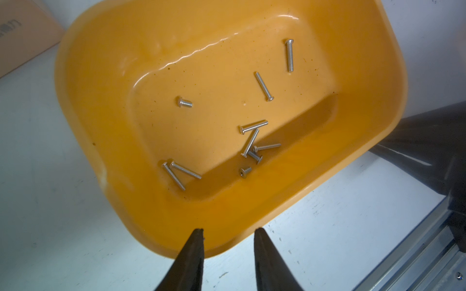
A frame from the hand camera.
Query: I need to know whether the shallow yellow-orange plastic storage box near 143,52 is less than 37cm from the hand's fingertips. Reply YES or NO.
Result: YES
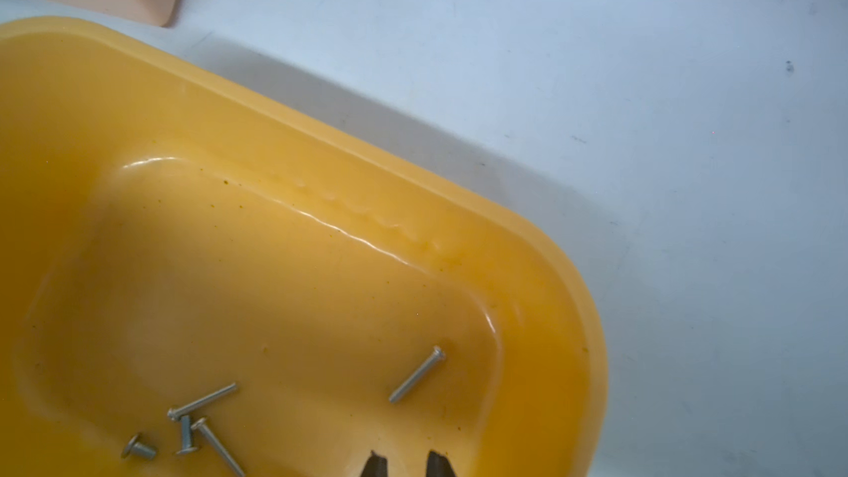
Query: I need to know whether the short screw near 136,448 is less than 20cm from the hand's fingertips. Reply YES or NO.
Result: YES
